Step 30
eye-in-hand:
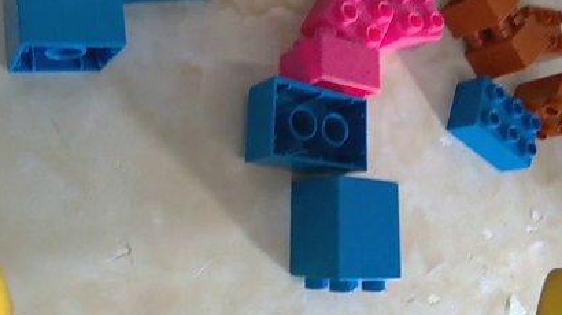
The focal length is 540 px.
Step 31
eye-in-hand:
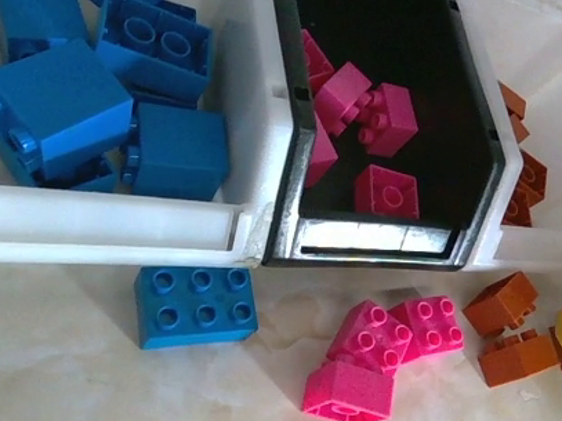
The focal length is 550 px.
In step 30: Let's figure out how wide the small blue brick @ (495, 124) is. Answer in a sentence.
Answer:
It measures about 0.036 meters.
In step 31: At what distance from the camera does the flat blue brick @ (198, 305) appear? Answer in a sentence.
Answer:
The depth is 0.234 meters.
